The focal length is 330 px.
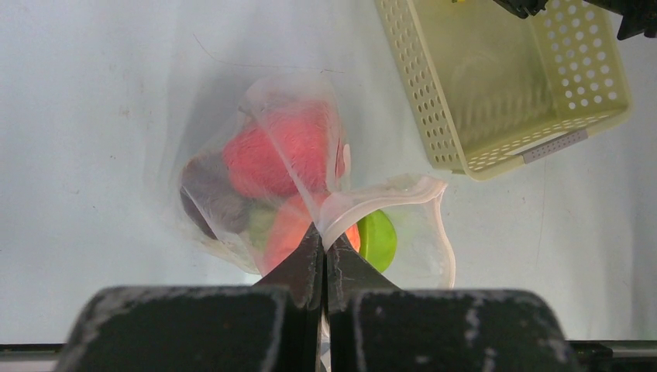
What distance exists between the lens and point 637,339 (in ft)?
1.54

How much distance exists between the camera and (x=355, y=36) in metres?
0.38

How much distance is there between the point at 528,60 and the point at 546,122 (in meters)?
0.08

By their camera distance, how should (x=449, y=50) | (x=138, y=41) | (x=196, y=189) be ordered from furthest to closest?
(x=449, y=50)
(x=138, y=41)
(x=196, y=189)

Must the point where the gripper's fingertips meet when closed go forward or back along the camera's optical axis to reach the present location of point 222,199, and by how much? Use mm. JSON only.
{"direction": "forward", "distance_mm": 115}

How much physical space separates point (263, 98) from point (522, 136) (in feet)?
1.05

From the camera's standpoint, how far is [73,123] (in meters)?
0.33

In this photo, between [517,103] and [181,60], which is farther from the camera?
[517,103]

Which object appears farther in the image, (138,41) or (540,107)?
(540,107)

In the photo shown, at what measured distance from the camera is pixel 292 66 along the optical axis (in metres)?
0.37

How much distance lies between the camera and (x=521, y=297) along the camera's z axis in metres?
0.03

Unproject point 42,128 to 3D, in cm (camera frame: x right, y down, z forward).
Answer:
(-28.4, -5.7, 32.4)

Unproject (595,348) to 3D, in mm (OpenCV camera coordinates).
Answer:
(364, 223, 454)

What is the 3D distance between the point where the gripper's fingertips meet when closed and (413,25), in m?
0.25

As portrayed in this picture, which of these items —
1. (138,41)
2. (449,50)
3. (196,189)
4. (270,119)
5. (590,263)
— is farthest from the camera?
(590,263)

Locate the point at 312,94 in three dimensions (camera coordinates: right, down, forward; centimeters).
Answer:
(-2.0, -10.3, 37.2)

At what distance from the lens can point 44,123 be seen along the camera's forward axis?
32.4cm

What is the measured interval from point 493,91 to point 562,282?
27.2 cm

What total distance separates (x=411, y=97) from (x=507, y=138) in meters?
0.14

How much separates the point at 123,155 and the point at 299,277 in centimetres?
33.1

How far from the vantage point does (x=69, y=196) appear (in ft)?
1.08

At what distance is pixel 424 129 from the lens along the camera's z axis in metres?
0.38

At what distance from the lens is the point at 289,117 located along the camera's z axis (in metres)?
0.25

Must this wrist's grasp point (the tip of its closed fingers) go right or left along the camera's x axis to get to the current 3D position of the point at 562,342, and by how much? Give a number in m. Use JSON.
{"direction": "right", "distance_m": 0.024}

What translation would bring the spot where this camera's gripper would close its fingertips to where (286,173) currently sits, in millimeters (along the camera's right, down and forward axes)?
(-29, -28, 84)

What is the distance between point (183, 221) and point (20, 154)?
16.4 cm

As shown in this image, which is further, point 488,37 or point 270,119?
point 488,37
